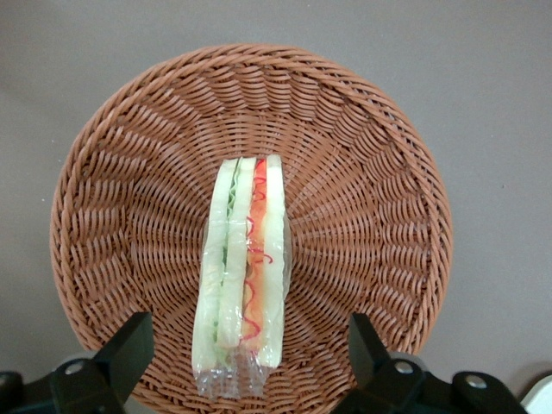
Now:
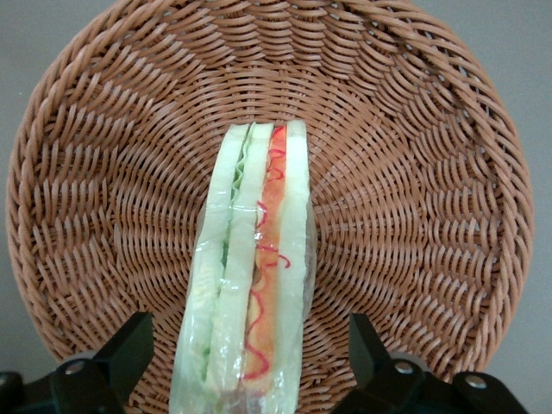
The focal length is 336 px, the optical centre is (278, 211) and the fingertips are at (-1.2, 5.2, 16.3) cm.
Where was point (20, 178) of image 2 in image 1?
[62, 208]
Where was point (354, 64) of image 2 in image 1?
[315, 110]
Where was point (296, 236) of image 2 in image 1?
[276, 240]
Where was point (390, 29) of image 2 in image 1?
[336, 89]
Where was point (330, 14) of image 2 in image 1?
[293, 78]
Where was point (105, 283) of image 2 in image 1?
[125, 291]
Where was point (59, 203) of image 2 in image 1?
[90, 227]
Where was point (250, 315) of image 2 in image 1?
[245, 297]
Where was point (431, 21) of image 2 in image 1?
[365, 83]
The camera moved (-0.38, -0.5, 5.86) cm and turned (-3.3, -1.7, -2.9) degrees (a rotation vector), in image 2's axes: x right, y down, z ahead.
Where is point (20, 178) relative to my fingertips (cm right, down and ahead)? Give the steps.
Match in image 1: (62, 208)
Lens distortion: small
With the camera's turn undone = (62, 208) rotated by (3.3, 1.7, 2.9) degrees = (76, 178)
Parallax in x = 76 - 20 = 56 px
Pixels from centre = 76 - 278 = -202 px
Depth = (focal length * move right - pixels from centre * move ahead) / parallax = (336 * (-0.38) - (-202) * 5.86) / 56 = (-127.68 - (-1183.72)) / 56 = 1056.04 / 56 = 18.9 cm
Right of the camera ~ -14.7 cm
Down from the camera ~ -1.9 cm
Offset = (right, down, depth) - fingertips = (-14.7, -1.9, 18.9) - (-1.2, 5.2, 16.3) = (-13.5, -7.1, 2.6) cm
Between the fingers? no
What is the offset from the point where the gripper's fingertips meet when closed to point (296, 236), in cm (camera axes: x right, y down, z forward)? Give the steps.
Match in image 1: (276, 240)
Lens distortion: small
With the camera's turn undone = (276, 240) rotated by (3.3, 1.7, 2.9) degrees = (285, 221)
Parallax in y = 221 - 236 = -15 px
Pixels from centre = 221 - 211 = 10 px
Depth = (focal length * move down - pixels from centre * move ahead) / parallax = (336 * (-0.5) - 10 * 5.86) / (-15) = (-168 - 58.6) / (-15) = -226.6 / (-15) = 15.1 cm
Right of the camera = (x - centre x) * depth / focal length = (296 - 278) * 15.1 / 336 = 0.8 cm
Down from the camera = (y - centre y) * depth / focal length = (236 - 211) * 15.1 / 336 = 1.1 cm
Offset = (right, down, depth) - fingertips = (0.8, 1.1, 15.1) - (-1.2, 5.2, 16.3) = (2.0, -4.1, -1.2) cm
Between the fingers? no
